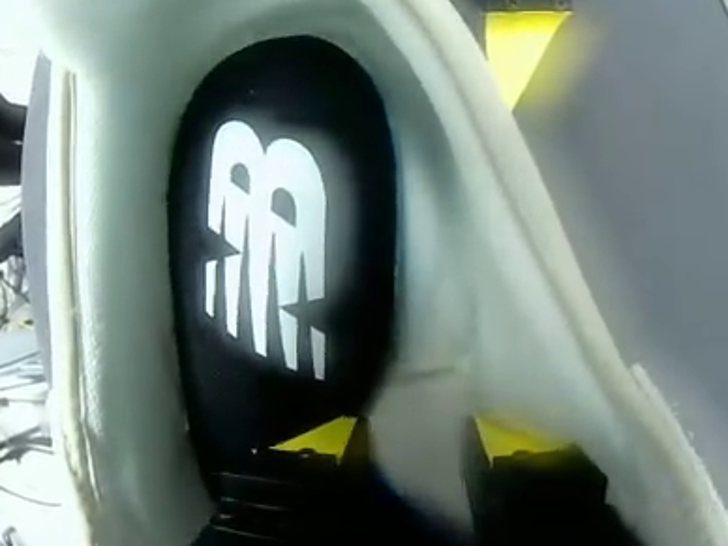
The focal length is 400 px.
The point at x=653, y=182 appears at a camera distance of 104 millimetres.
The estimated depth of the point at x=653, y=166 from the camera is 103 millimetres.
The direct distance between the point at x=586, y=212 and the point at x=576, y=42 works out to 62 millimetres.
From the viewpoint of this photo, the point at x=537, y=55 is 76 millimetres away.
